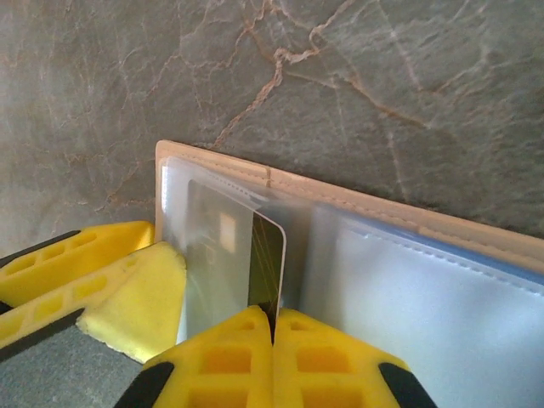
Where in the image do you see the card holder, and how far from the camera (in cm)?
(357,205), 8.2 cm

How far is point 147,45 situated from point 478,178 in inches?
4.92

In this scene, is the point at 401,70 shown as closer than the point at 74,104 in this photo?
Yes

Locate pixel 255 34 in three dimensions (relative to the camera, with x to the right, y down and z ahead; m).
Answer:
(-0.006, -0.048, 0.095)

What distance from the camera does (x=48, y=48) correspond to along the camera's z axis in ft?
0.633

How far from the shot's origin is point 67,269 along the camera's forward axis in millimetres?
128

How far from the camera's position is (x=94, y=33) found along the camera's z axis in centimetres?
15.5

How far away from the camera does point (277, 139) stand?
9.7 cm

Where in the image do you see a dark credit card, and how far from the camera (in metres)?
[268, 259], 0.089 metres

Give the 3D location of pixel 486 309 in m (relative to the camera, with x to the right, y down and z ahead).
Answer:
(0.040, 0.021, 0.062)

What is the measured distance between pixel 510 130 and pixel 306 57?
5.0 cm

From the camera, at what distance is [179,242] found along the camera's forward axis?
0.131 m

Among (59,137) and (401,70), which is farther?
(59,137)

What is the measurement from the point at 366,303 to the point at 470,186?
1.36 inches

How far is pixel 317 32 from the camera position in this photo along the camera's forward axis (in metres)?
0.083

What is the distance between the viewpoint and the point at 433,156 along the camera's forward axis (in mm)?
70

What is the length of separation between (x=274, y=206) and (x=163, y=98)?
71 millimetres

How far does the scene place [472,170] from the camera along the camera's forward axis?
6.6cm

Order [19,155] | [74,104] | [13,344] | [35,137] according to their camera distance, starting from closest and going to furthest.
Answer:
[13,344] → [74,104] → [35,137] → [19,155]
